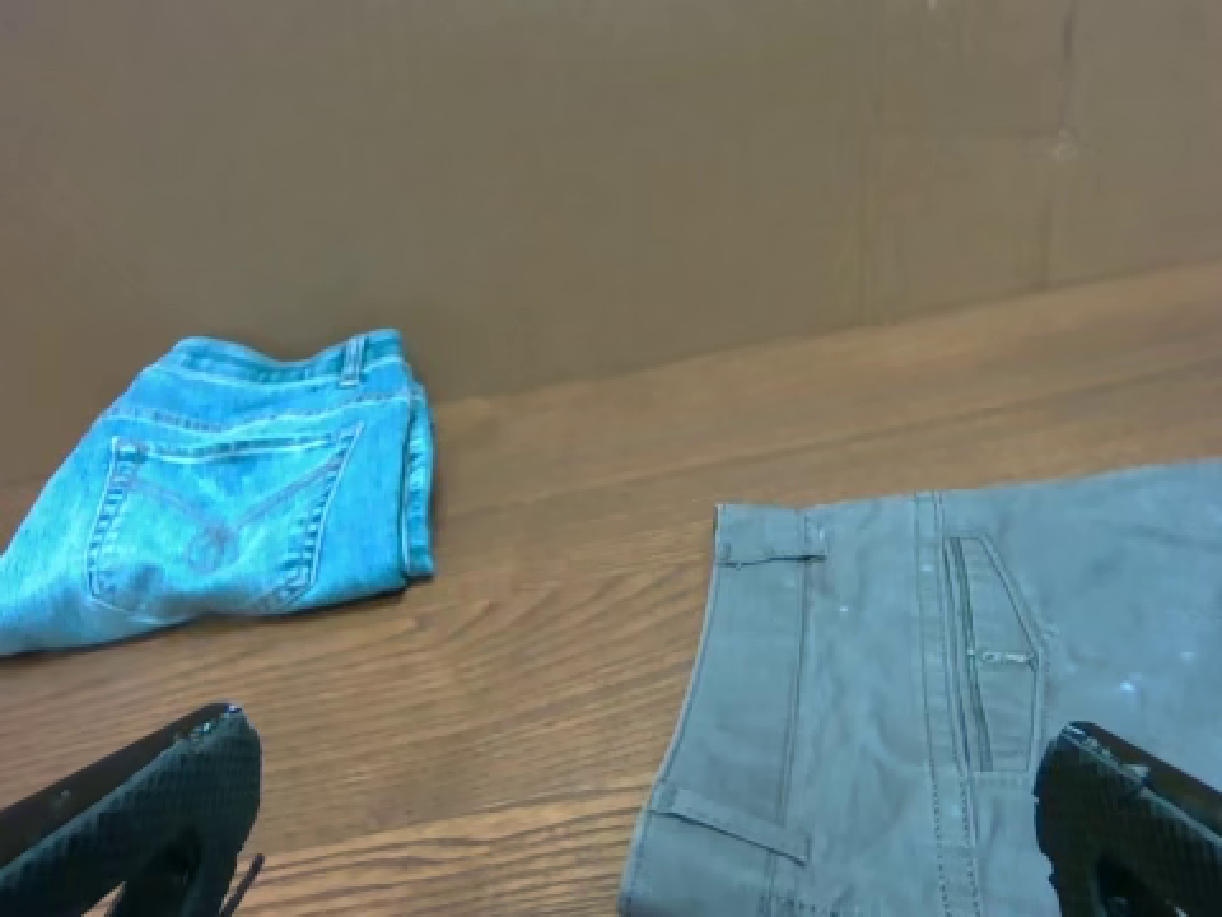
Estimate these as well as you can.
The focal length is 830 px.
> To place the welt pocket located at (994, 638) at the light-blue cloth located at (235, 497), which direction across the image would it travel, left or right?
left
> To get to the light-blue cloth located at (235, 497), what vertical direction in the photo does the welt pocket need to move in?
up
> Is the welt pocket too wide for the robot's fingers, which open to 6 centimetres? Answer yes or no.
No
